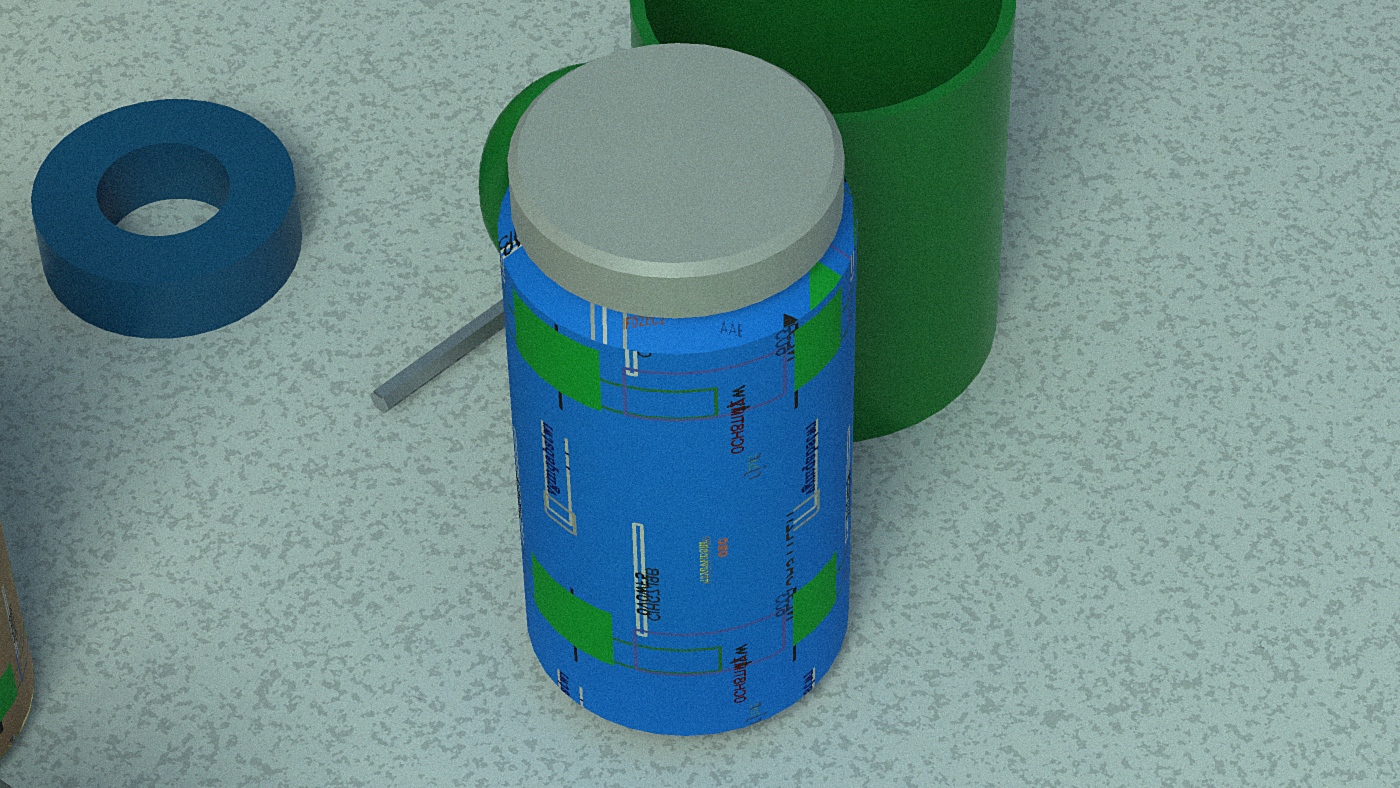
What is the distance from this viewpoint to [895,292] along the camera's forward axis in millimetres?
860

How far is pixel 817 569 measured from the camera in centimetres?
80.9

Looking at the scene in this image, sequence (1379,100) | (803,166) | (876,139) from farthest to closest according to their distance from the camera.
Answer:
(1379,100) → (876,139) → (803,166)

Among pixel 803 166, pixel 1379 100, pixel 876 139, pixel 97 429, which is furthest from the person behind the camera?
pixel 1379 100

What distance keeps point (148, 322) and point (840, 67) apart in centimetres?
17.5

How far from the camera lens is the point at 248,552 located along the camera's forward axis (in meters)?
0.87

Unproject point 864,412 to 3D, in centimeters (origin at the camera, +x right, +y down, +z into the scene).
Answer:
(3.8, 0.4, 88.6)

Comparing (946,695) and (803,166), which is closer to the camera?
(803,166)

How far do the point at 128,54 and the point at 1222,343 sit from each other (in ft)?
0.95

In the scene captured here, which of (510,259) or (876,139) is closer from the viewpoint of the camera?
(510,259)

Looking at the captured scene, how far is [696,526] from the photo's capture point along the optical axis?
0.78 meters

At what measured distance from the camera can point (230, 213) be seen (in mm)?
920

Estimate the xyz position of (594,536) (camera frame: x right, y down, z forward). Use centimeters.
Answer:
(-2.2, 2.9, 78.7)

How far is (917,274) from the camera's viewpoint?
33.83 inches

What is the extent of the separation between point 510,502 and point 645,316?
0.15 metres

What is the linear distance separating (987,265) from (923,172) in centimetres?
5.3

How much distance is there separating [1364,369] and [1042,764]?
0.464 feet

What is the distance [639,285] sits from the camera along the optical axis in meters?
0.73

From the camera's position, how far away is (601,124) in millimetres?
755

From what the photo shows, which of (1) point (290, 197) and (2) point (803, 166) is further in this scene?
(1) point (290, 197)

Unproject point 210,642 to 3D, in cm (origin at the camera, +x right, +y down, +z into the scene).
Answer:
(-10.9, 5.5, 85.6)

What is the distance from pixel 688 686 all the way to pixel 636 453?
0.241ft

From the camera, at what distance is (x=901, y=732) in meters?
0.84
